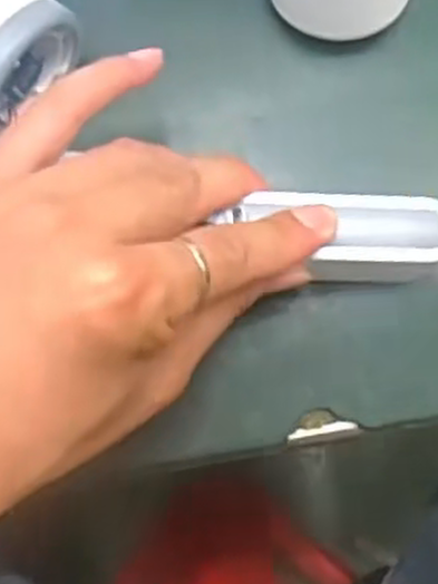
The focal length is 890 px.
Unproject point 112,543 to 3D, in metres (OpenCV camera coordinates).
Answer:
(-0.107, 0.251, 0.950)

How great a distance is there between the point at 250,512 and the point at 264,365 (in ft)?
2.235

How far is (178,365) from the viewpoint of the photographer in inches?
10.93

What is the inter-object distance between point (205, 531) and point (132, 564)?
8.7 centimetres

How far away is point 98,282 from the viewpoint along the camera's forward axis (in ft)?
0.767

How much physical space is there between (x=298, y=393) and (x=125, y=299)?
0.388ft

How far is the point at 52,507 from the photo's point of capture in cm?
92.7

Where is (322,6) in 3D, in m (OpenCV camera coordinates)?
(0.041, -0.114, 0.342)

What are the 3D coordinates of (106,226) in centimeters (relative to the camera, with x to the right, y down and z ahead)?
(-3.1, -1.9, 25.0)

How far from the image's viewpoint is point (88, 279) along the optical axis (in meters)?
0.234

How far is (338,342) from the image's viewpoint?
33.7cm

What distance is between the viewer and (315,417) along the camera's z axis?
0.335m

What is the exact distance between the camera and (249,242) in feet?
0.886

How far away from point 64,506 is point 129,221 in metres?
0.725

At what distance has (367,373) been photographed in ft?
1.106

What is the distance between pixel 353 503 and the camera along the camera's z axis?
1051 millimetres

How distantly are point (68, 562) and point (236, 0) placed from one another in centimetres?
70.6
